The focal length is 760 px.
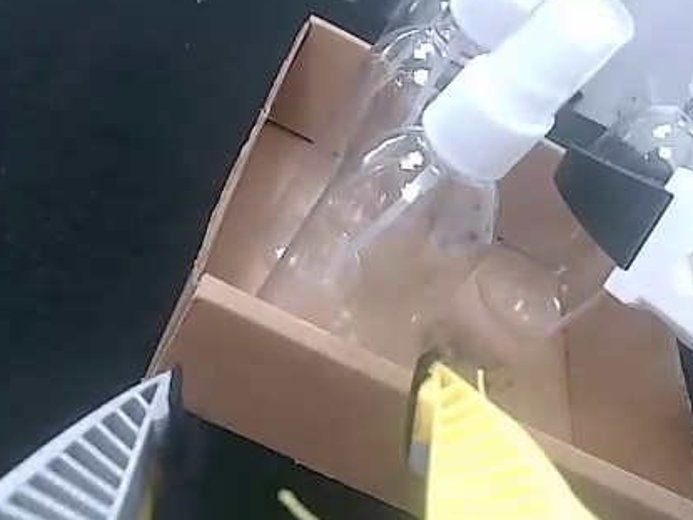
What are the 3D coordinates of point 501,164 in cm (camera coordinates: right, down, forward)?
(3.3, -2.1, 16.8)

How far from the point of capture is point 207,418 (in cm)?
21.6

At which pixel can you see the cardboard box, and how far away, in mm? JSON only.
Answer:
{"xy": [294, 377], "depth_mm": 195}

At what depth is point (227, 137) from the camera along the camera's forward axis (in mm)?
306

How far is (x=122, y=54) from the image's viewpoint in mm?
308

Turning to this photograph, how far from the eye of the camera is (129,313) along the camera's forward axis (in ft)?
0.759

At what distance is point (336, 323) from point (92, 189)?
111 mm

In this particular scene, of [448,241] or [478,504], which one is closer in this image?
[478,504]

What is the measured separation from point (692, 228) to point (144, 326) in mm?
153

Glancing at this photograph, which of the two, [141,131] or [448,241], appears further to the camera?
[141,131]

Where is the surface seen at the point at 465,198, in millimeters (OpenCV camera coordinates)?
(26, -14, 175)

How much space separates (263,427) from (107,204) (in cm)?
9.7

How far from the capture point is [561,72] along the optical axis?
154mm

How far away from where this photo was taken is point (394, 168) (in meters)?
0.184

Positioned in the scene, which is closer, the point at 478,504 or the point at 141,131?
the point at 478,504

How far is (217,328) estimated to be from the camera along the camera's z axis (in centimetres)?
18.7

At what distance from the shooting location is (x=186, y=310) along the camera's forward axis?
18.6 cm

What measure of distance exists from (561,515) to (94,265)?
0.587 feet
